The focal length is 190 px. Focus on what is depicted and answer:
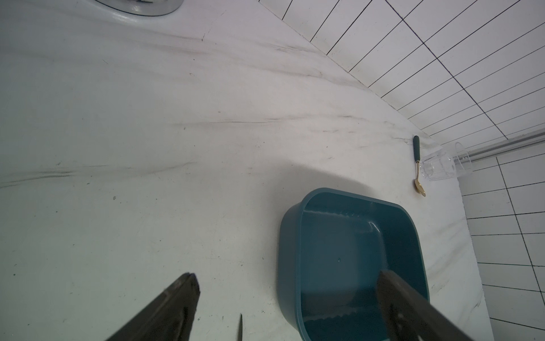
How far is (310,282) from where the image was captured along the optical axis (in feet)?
0.87

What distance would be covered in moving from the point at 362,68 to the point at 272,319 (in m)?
0.54

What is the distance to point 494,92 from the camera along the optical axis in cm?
50.0

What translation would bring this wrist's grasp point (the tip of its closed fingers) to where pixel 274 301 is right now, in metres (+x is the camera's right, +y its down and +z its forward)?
(-0.007, 0.100, 0.141)

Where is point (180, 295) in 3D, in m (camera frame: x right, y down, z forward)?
(-0.039, 0.045, 0.075)

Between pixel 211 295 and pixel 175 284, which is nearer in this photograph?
pixel 175 284

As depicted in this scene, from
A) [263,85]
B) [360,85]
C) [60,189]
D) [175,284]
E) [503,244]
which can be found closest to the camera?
[175,284]

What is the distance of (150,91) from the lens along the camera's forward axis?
0.755 feet

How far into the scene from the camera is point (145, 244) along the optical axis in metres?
0.19

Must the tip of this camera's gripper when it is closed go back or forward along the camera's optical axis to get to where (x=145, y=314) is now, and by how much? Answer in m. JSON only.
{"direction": "back", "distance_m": 0.034}

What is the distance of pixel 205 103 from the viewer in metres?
0.26

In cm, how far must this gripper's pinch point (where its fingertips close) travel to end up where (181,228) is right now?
15.5

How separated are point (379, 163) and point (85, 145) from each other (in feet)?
1.63

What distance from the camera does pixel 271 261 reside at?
24.9 centimetres

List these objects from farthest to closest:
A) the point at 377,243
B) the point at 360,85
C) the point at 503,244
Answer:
the point at 503,244, the point at 360,85, the point at 377,243

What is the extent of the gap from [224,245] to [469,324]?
636 millimetres

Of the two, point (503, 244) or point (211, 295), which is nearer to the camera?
point (211, 295)

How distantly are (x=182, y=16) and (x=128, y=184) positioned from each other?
24.3 cm

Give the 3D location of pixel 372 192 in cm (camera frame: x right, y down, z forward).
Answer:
(19.4, 4.2, 40.3)

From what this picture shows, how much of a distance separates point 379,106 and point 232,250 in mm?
513

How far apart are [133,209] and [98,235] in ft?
0.10

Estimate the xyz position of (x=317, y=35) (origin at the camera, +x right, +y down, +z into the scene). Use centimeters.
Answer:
(8.4, -29.0, 43.9)

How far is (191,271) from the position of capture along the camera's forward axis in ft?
0.66

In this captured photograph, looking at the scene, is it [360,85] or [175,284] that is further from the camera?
[360,85]

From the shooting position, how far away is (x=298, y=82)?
37.8cm

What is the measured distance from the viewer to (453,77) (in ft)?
1.59

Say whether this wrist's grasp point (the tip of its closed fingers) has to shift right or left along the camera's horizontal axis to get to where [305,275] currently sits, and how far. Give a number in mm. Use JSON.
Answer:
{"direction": "right", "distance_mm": 34}
